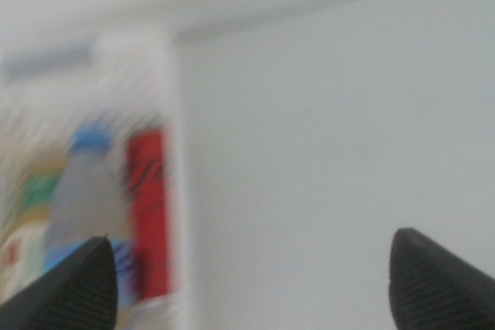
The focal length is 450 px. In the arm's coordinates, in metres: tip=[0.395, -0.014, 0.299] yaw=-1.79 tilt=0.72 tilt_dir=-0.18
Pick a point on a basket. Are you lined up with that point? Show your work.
Basket: at (6, 109)
Going straight down, the gripper lands at: (261, 301)
Offset right in the image ~ -0.196 m
Offset up in the image ~ 0.150 m
Image right, in the arm's axes = (cos(yaw), sin(yaw)) = (cos(-1.79), sin(-1.79)) = (-0.217, -0.976)
Image up, in the arm's axes = (-sin(yaw), cos(yaw)) = (0.976, -0.217)
Move = offset right * image right + offset up * image up = -0.196 * (-0.217, -0.976) + 0.150 * (0.976, -0.217) = (0.189, 0.159) m
Goal = tip + move = (0.395, -0.014) + (0.189, 0.159) = (0.584, 0.145) m
Distance to move = sqrt(0.189**2 + 0.159**2) = 0.247 m
Lined up (within 0.02 m)? 0.247 >= 0.02, so no
